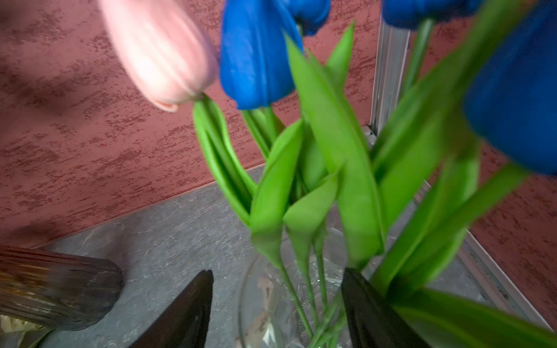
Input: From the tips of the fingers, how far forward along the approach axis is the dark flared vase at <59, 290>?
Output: 11.7 cm forward.
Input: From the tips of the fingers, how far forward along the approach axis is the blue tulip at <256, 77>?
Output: 2.3 cm forward.
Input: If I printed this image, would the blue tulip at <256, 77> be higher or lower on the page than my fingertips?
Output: Higher.
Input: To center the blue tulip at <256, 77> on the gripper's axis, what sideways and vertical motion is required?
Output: 0.8 cm left, then 8.4 cm up.
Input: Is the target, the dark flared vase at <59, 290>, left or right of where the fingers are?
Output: left
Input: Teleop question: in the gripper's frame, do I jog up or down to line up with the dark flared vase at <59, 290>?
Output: Down.
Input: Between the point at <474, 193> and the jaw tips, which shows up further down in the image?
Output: The jaw tips.
